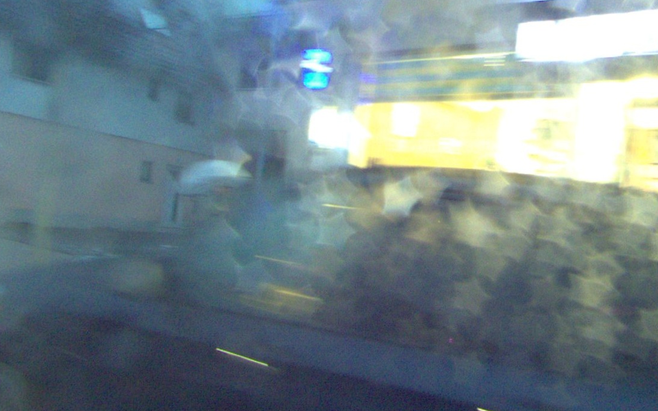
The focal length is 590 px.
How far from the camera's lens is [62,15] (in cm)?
488

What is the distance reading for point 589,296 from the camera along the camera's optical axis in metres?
1.56

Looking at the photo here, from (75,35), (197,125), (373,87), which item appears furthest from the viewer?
(197,125)

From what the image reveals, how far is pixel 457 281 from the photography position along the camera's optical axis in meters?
1.75

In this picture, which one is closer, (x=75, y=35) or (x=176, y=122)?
(x=75, y=35)

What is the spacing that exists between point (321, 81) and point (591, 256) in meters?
6.08

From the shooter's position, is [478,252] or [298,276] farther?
[298,276]

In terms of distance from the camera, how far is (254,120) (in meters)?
21.4

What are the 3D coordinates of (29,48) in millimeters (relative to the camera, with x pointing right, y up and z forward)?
(-8745, 4434, 19112)

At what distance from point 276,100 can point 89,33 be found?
52.5 ft

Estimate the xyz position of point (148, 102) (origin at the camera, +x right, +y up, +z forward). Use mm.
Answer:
(-5642, 3114, 19949)

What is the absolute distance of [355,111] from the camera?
7537 mm

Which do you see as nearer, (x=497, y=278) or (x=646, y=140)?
(x=497, y=278)

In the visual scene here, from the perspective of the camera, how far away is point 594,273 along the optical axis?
1.62 meters

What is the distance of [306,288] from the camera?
9.27 feet

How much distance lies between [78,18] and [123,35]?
0.41 meters

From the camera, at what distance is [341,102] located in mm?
7659

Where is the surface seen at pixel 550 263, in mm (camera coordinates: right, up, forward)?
(646, -161, 1653)

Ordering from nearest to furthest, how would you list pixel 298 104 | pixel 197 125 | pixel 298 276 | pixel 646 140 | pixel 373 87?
1. pixel 298 276
2. pixel 373 87
3. pixel 646 140
4. pixel 298 104
5. pixel 197 125

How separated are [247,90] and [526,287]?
20.8 m

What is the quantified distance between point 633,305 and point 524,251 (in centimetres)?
34

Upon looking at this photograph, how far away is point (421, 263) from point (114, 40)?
442 centimetres

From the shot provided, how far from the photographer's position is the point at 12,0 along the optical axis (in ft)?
15.7
